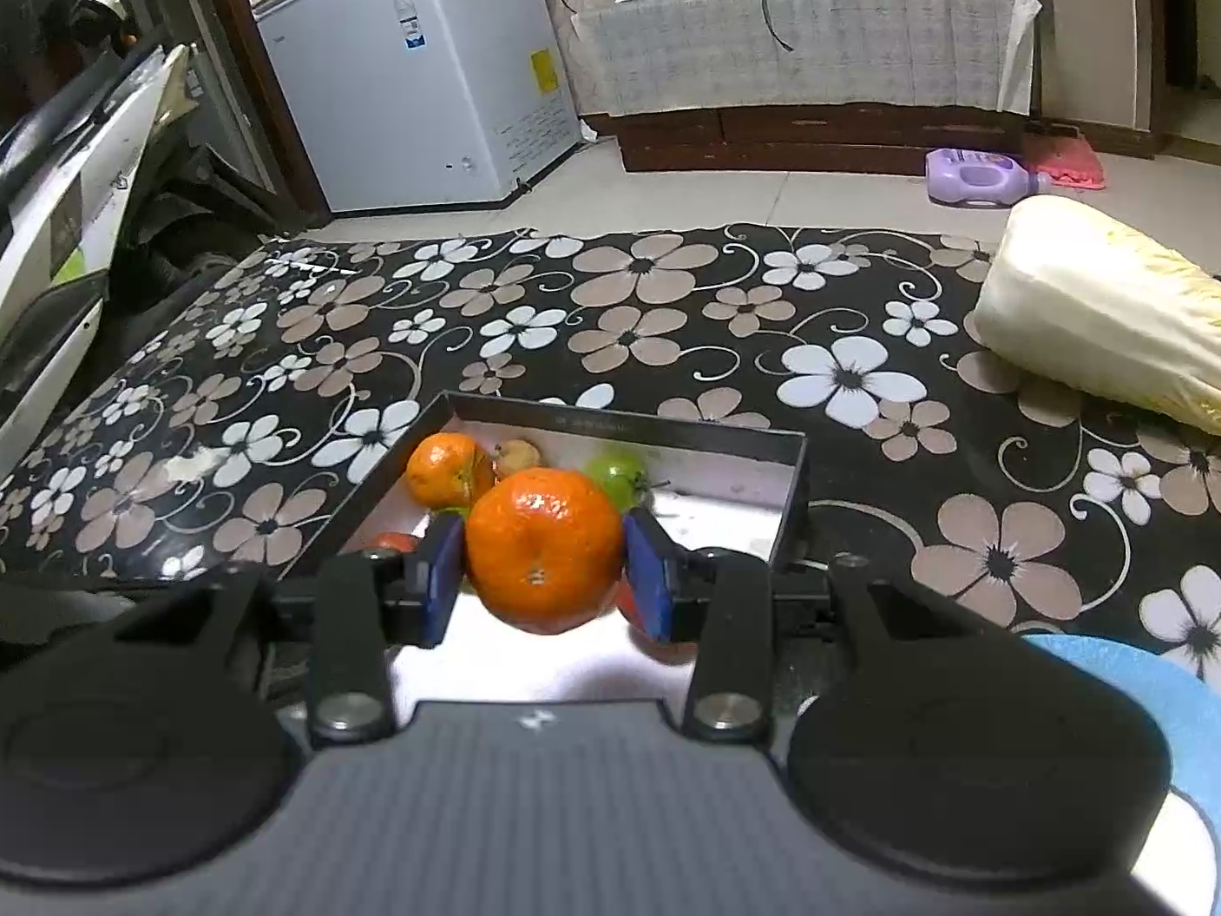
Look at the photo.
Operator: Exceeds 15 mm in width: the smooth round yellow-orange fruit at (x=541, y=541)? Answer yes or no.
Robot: yes
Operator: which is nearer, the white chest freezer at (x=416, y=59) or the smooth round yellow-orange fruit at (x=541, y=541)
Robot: the smooth round yellow-orange fruit
